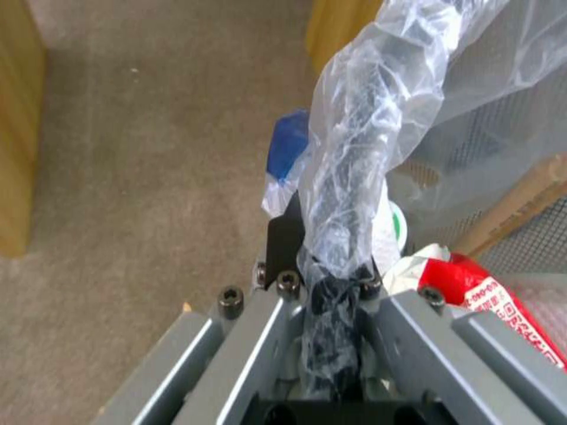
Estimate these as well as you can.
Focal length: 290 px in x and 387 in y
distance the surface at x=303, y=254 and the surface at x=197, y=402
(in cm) The distance of the surface at x=303, y=254 from the surface at x=197, y=402 is about 6.1 centimeters.
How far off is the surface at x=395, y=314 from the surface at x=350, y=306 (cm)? Taking depth into account, the surface at x=350, y=306 and the surface at x=395, y=314 are 1.9 centimeters apart.
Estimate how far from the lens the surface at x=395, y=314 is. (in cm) The depth of the surface at x=395, y=314 is 8.6 centimeters.
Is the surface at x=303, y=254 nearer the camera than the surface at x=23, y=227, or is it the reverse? From the camera's viewpoint, the closer of the surface at x=303, y=254 and the surface at x=23, y=227 is the surface at x=303, y=254.
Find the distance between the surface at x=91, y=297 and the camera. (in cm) The distance from the camera to the surface at x=91, y=297 is 51.0 centimeters.
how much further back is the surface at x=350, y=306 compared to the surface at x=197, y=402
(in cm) Along the optical axis, the surface at x=350, y=306 is offset behind the surface at x=197, y=402 by 3.8 centimeters.
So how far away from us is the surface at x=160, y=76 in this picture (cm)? In camera coordinates, the surface at x=160, y=76 has a depth of 79.1 centimeters.
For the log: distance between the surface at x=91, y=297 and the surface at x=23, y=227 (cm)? Measured in 3D, the distance from the surface at x=91, y=297 to the surface at x=23, y=227 is 16.5 centimeters.
